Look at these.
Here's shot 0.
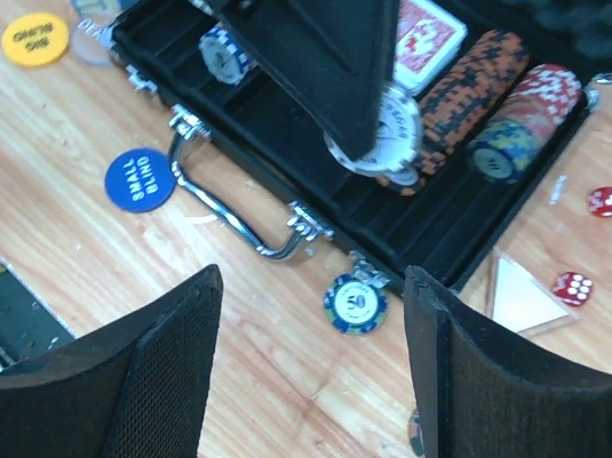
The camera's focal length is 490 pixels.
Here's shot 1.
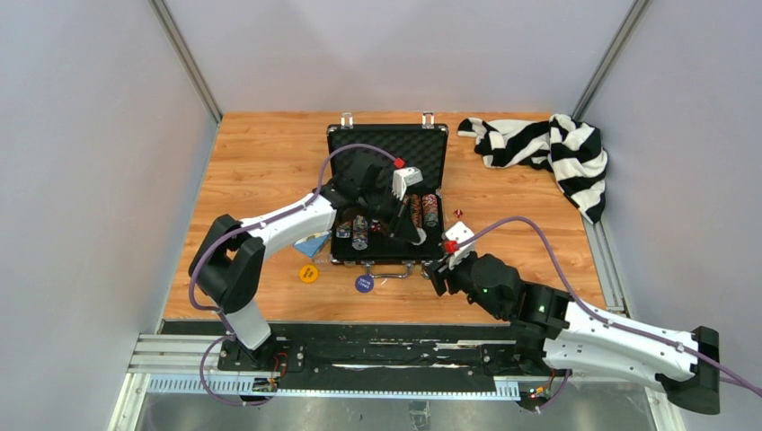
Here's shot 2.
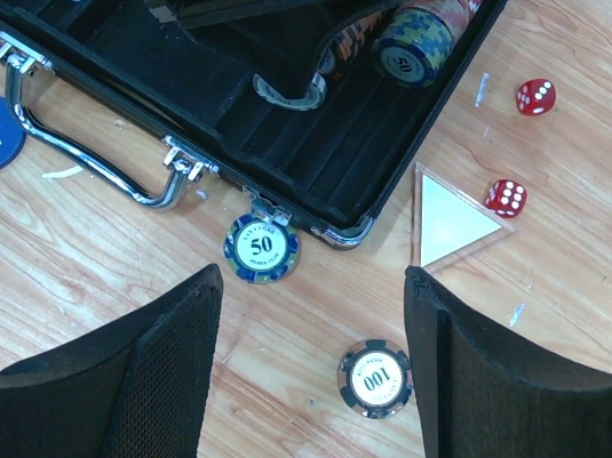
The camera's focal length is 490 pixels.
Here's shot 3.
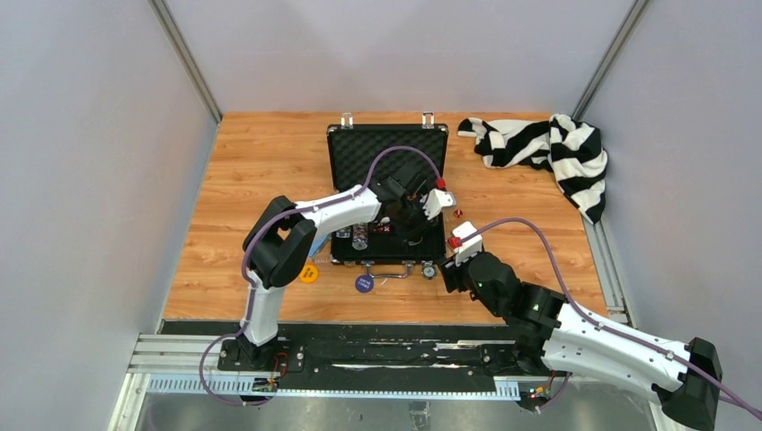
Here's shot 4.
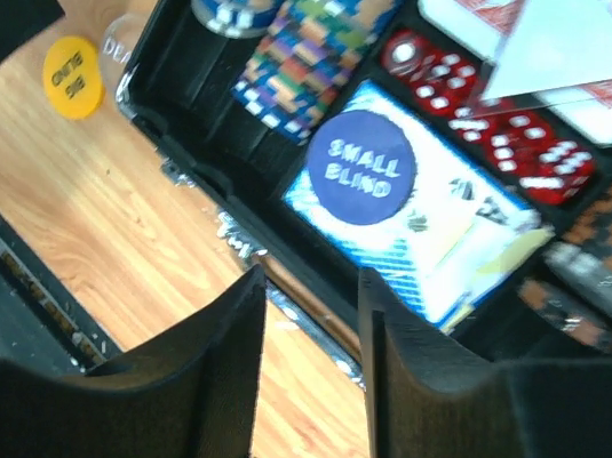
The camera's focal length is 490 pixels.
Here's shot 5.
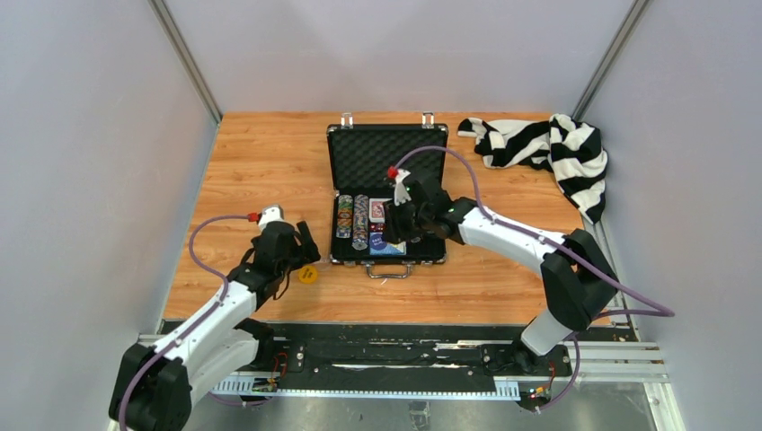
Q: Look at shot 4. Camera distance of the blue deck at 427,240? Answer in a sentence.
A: The camera is 196 millimetres from the blue deck at 427,240.
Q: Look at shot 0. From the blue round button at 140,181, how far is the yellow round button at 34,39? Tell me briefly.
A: Around 149 millimetres.
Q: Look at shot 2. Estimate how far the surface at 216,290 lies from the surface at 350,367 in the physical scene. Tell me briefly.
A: About 137 millimetres, straight-line.
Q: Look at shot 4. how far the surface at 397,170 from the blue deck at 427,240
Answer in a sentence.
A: It's about 31 millimetres.
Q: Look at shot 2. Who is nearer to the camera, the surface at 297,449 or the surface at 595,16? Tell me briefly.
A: Should be the surface at 297,449.
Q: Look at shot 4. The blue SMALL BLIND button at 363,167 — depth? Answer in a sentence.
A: I'd estimate 201 millimetres.
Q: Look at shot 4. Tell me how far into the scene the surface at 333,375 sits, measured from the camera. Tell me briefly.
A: Depth: 262 millimetres.
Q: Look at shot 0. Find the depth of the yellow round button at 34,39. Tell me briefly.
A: 378 millimetres or so.
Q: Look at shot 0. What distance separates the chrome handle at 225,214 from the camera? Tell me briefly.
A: Roughly 328 millimetres.
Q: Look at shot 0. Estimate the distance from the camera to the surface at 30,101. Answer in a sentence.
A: The surface at 30,101 sits about 364 millimetres away.
